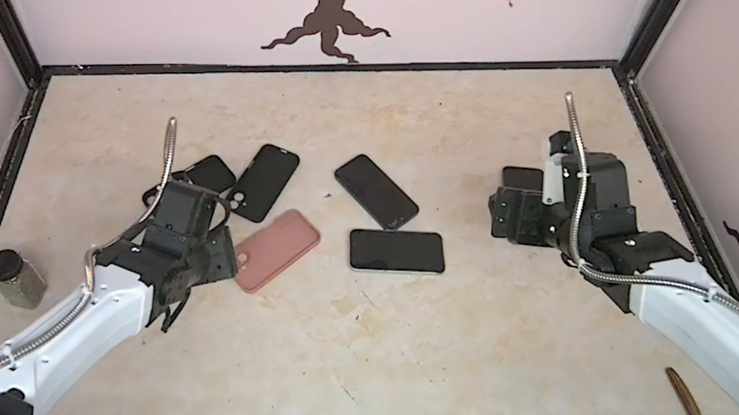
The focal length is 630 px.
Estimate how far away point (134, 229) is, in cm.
69.5
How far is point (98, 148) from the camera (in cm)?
111.3
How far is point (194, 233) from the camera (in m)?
0.705
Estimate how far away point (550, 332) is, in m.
0.904
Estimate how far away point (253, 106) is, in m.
1.184
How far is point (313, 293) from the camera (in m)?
0.943
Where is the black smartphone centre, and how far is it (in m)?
(361, 176), 1.082 m
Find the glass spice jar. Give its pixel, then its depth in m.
(9, 272), 0.858 m
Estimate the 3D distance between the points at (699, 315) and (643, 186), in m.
0.589
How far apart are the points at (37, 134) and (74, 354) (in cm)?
70.8
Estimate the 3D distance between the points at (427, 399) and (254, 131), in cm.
53.0
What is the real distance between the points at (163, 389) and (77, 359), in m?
0.376
